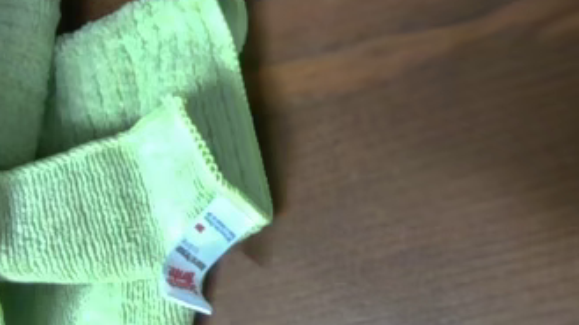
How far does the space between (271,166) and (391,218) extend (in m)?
0.049

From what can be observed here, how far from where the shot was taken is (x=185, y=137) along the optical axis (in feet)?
0.621

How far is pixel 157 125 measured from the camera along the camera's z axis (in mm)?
201

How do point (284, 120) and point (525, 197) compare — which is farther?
point (284, 120)

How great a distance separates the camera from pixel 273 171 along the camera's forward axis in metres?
0.215

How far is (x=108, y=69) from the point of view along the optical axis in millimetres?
232

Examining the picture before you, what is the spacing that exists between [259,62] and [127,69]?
4.9cm

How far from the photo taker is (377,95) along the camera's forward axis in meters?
0.204

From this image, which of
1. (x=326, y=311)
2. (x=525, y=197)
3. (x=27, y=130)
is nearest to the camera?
(x=525, y=197)

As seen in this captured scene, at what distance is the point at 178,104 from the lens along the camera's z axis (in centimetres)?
18.8

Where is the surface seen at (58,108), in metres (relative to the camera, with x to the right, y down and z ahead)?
(-0.087, -0.020, 0.241)

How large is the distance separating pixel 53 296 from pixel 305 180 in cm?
11.1

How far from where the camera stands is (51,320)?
239mm

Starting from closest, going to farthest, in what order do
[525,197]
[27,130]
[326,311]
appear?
[525,197] → [326,311] → [27,130]

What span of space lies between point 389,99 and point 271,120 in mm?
45

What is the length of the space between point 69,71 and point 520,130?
0.170 m

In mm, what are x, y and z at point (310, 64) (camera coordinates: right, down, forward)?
(9, -36, 216)

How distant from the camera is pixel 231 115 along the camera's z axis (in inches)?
8.31

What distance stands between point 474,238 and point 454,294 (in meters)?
0.020

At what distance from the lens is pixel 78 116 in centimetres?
23.8

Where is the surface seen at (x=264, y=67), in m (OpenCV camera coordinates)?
(-0.008, -0.035, 0.223)

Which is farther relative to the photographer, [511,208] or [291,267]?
[291,267]

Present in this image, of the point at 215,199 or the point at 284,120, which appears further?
the point at 284,120
